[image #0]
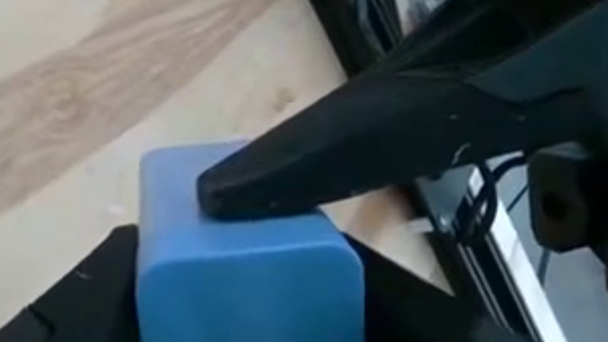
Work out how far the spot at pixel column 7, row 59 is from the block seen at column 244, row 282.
8.4 inches
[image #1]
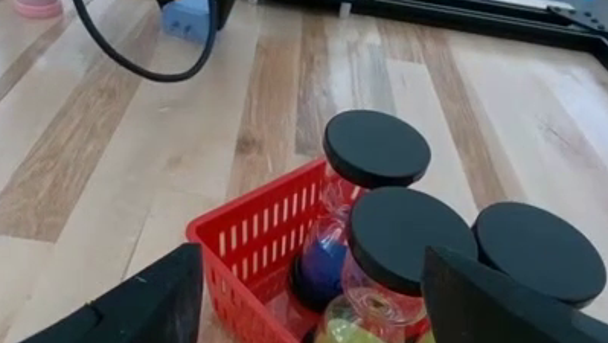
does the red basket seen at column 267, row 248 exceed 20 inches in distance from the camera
nope
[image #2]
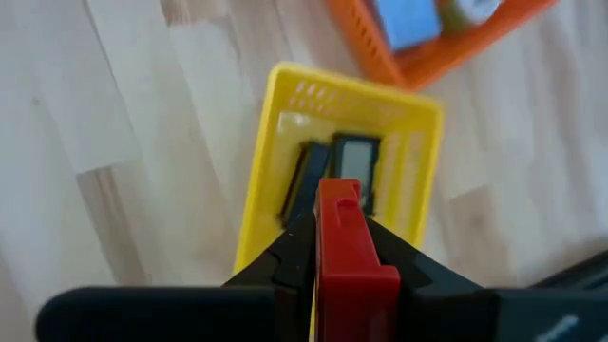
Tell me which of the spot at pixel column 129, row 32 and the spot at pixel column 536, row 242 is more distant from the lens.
the spot at pixel column 536, row 242
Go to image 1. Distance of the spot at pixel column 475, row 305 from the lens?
3.4 inches
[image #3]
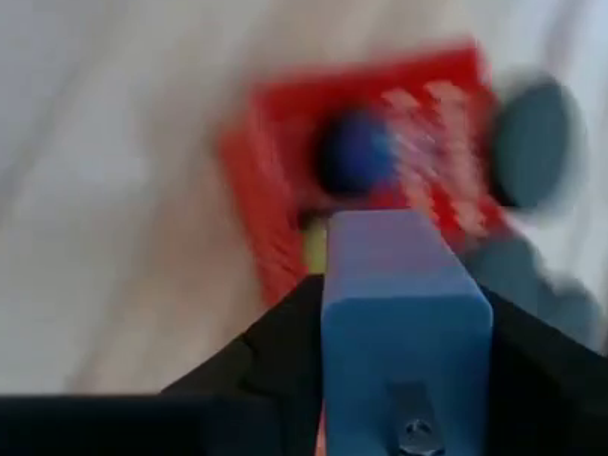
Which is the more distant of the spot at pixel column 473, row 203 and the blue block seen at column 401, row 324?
the spot at pixel column 473, row 203
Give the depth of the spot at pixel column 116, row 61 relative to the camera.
6.8 inches
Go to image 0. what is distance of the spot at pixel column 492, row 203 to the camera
21.3 inches
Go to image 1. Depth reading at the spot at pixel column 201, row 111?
15.2 inches
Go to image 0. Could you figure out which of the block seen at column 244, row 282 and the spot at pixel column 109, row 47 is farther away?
the spot at pixel column 109, row 47
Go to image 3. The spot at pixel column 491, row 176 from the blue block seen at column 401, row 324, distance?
3.5 inches
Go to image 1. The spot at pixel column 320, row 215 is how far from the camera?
10.8 inches
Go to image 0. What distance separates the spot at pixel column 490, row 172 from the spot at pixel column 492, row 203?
1.1 inches
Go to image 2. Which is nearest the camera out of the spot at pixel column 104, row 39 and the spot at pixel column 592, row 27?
the spot at pixel column 104, row 39
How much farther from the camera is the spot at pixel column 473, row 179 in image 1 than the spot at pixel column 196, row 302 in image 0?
12.1 inches
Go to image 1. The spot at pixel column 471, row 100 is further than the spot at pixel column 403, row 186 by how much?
10.9 inches
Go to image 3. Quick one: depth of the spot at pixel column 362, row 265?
3.6 inches
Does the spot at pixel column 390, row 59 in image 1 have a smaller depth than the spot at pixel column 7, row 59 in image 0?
nope
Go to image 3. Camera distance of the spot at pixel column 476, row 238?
5.9 inches
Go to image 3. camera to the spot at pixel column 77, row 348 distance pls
6.9 inches
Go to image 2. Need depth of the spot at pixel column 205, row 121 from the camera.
8.7 inches
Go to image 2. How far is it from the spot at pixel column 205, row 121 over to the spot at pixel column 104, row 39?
3.3 inches
